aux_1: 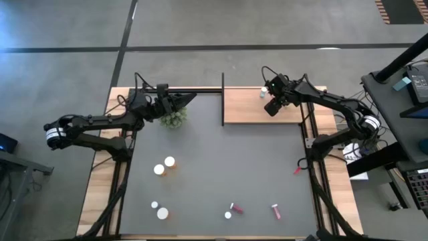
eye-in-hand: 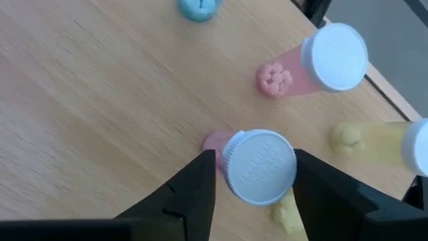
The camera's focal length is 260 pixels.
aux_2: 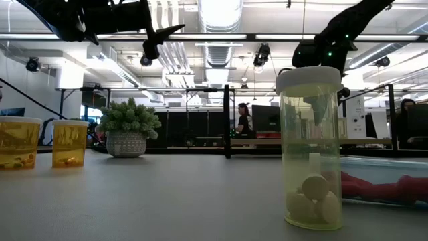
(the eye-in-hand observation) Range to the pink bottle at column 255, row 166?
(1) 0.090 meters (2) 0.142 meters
1
